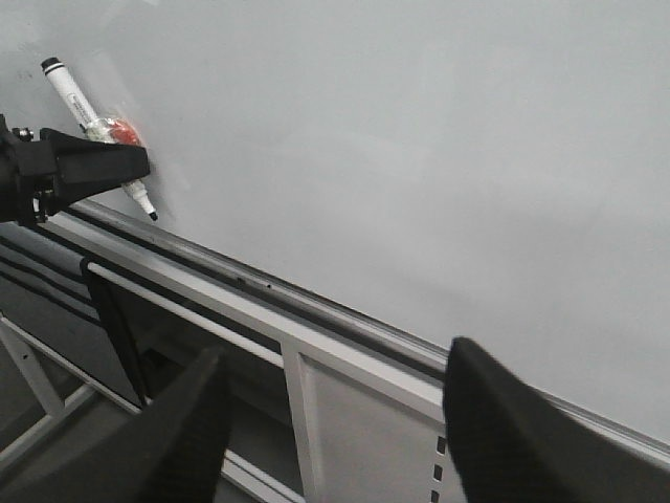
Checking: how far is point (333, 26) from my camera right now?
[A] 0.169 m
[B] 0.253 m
B

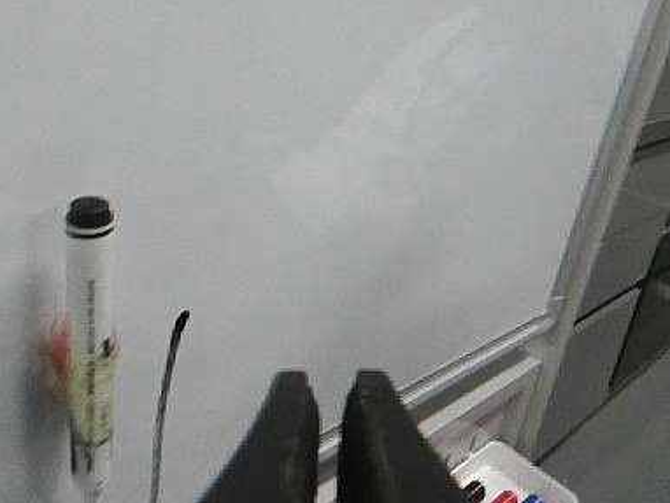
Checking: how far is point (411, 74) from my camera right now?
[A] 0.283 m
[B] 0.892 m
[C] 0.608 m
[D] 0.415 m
D

